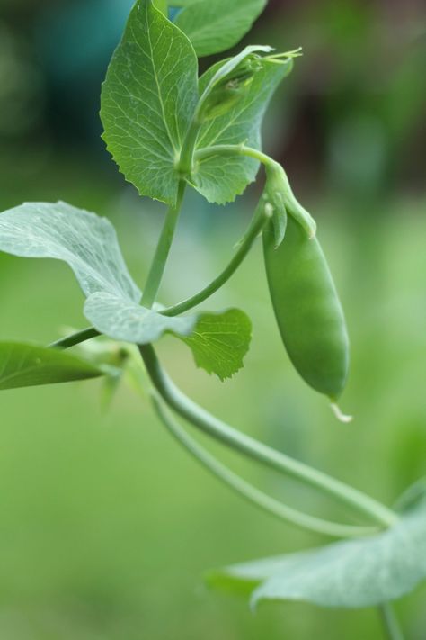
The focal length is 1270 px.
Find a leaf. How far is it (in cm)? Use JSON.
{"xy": [192, 329], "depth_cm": 27.0}
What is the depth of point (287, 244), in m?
0.286
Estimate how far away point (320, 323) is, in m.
0.285
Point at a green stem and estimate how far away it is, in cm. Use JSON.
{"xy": [260, 447], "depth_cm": 34.6}
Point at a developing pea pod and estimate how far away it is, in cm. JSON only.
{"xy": [306, 308], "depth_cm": 28.3}
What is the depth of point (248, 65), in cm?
27.8
